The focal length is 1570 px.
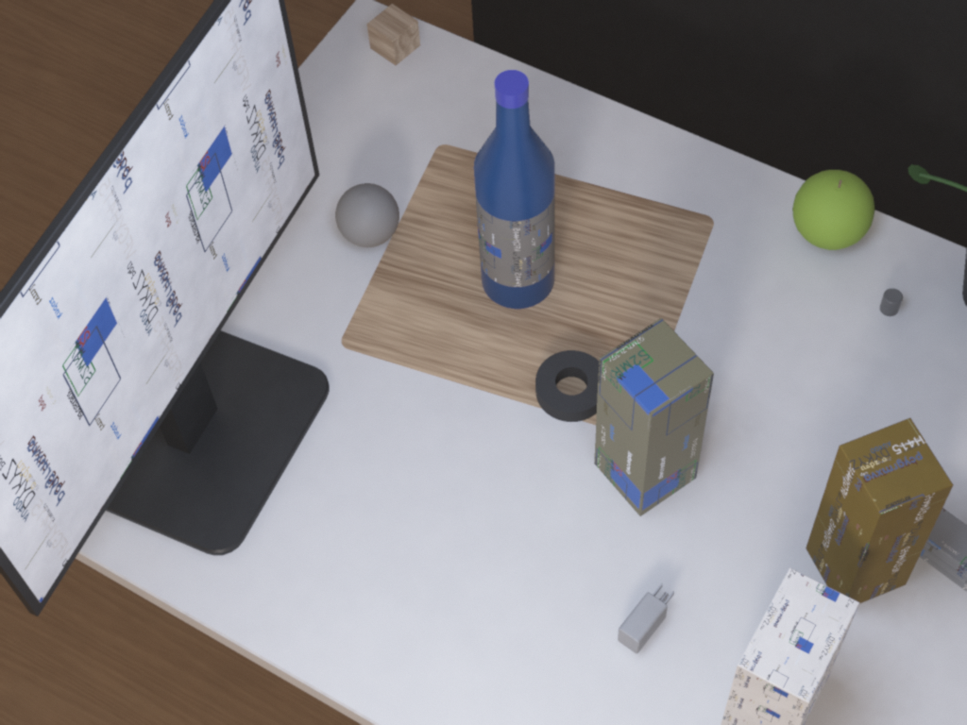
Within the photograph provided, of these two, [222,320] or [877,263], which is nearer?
[222,320]

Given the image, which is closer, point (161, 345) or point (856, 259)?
point (161, 345)

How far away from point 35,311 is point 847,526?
2.247 feet

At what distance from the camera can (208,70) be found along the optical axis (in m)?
1.27

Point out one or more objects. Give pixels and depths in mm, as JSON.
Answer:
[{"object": "monitor", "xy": [157, 311], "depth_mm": 1330}, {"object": "ball", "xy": [367, 215], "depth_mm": 1600}]

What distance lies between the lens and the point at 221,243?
4.592 feet

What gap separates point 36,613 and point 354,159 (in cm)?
63.4

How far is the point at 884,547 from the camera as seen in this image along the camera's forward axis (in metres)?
1.32

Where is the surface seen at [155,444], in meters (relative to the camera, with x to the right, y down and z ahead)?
(-0.319, 0.079, 1.528)

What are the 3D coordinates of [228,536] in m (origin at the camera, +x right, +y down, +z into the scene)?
(-0.240, 0.163, 1.473)

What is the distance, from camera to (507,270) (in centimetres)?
154.8

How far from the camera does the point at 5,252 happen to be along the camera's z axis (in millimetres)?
2452

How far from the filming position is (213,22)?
124.8 centimetres

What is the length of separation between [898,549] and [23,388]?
732 mm

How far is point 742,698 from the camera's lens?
4.179 feet

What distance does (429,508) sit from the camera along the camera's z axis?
1.49 m

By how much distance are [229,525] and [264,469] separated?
0.07 metres

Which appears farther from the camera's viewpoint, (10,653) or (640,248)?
(10,653)
